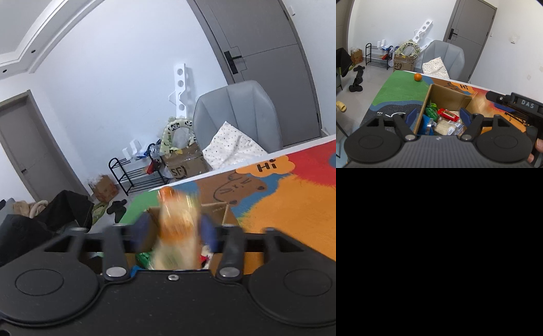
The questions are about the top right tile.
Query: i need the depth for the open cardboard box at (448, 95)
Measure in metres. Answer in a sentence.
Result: The range from the camera to the open cardboard box at (448, 95) is 0.332 metres.
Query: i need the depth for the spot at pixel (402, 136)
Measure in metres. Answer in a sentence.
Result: The range from the camera to the spot at pixel (402, 136) is 0.061 metres.
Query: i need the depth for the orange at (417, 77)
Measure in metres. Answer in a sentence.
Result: The range from the camera to the orange at (417, 77) is 0.488 metres.
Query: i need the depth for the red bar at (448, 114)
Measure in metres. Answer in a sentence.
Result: The range from the camera to the red bar at (448, 114) is 0.298 metres.
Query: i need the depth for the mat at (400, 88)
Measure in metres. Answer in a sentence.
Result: The range from the camera to the mat at (400, 88) is 0.413 metres.
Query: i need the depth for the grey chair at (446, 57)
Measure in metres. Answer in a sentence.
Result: The range from the camera to the grey chair at (446, 57) is 1.102 metres.
